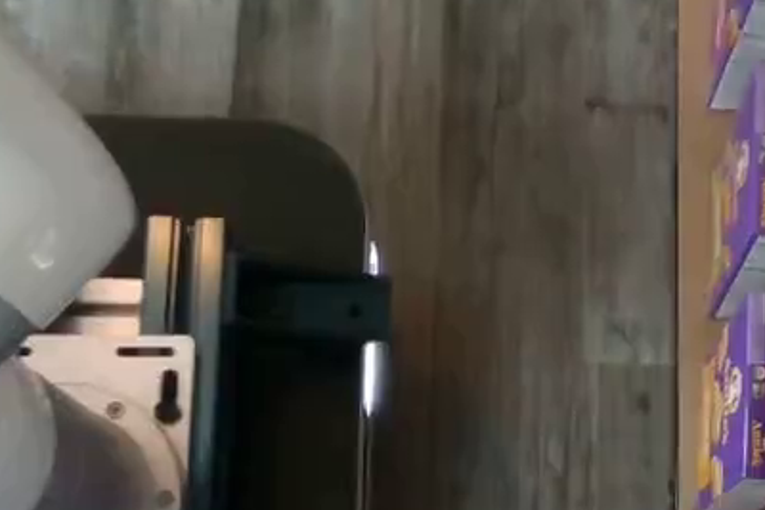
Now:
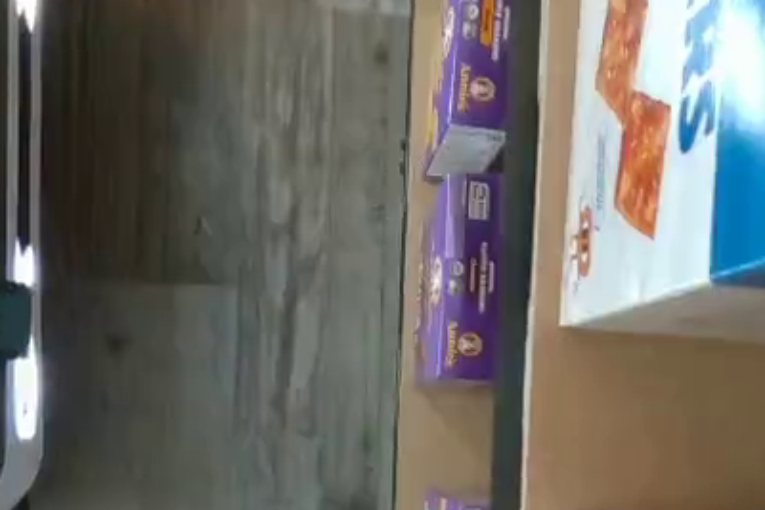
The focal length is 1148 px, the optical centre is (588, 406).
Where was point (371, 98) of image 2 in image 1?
[636, 442]
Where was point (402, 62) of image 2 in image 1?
[663, 406]
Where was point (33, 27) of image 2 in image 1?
[371, 418]
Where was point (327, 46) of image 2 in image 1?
[594, 398]
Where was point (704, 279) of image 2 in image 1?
out of view
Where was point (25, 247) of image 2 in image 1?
out of view
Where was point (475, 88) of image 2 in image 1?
out of view
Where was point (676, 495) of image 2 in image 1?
out of view
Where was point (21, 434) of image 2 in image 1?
out of view
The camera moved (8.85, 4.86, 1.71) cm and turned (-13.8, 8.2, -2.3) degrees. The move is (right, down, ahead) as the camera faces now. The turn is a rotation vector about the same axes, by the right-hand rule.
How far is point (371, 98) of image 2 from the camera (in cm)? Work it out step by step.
In image 1: (636, 442)
Lens distortion: small
Without the rotation = (636, 442) rotated by (13.8, -8.2, 2.3) degrees = (474, 160)
Disparity in x = 474 - 371 = 103 px
Pixels from centre = 474 - 588 = -114 px
Depth = (focal length * move right - pixels from centre * move ahead) / disparity = (1148 * 8.85 - (-114) * 1.71) / 103 = (10159.8 - (-194.94)) / 103 = 10354.74 / 103 = 100.5 cm
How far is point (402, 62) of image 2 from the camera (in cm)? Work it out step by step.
In image 1: (663, 406)
Lens distortion: small
Without the rotation = (663, 406) rotated by (13.8, -8.2, 2.3) degrees = (503, 123)
Disparity in x = 503 - 402 = 101 px
Pixels from centre = 503 - 588 = -85 px
Depth = (focal length * move right - pixels from centre * move ahead) / disparity = (1148 * 8.85 - (-85) * 1.71) / 101 = (10159.8 - (-145.35)) / 101 = 10305.15 / 101 = 102.0 cm
